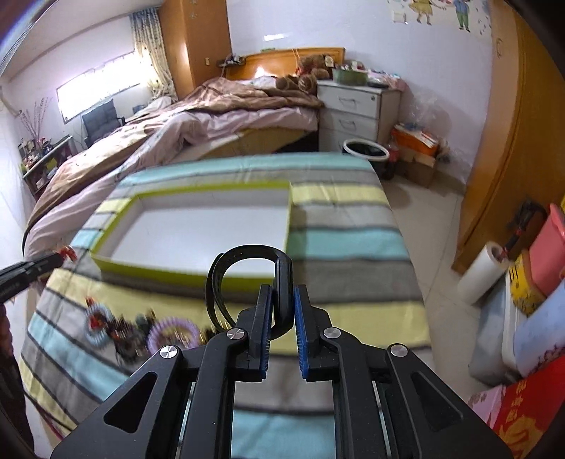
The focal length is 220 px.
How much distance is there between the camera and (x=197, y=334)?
0.175m

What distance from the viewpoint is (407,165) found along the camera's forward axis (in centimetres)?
117.4

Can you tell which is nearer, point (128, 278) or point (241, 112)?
point (128, 278)

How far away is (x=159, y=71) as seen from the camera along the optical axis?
5.949ft

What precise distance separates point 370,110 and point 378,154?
248mm

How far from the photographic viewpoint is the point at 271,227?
0.274 meters

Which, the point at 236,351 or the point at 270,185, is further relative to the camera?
the point at 270,185

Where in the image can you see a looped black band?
[247,261]

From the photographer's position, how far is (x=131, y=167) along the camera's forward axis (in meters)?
0.612

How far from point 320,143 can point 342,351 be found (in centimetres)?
141.7

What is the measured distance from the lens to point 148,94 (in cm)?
198.8

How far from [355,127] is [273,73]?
1.137 meters

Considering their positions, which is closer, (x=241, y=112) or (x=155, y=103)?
(x=241, y=112)

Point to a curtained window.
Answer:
(102, 82)

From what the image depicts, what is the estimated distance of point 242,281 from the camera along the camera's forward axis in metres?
0.196

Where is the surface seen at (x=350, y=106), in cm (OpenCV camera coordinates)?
(38.3, -71.6, 99.7)

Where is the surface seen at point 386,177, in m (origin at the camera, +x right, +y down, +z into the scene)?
(0.661, -0.371, 1.210)

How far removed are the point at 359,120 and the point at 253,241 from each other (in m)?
1.107

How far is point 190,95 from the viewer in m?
1.754
